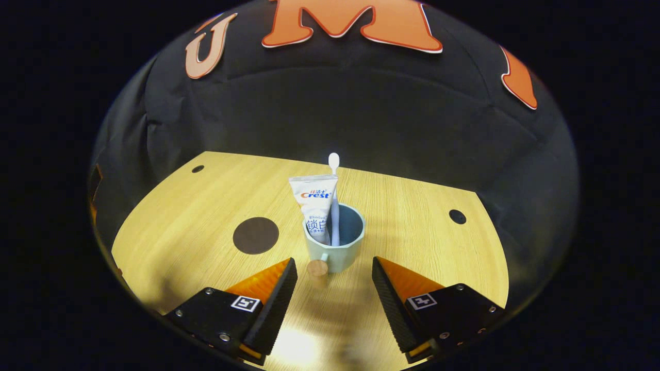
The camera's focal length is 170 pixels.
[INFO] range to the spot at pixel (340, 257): 17.7cm
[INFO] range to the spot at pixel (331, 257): 17.5cm
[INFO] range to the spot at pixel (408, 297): 7.1cm
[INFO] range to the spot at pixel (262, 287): 8.7cm
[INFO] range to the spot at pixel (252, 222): 29.6cm
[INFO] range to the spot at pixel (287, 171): 45.6cm
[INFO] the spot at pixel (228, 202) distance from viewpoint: 34.1cm
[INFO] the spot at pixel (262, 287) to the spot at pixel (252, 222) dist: 23.6cm
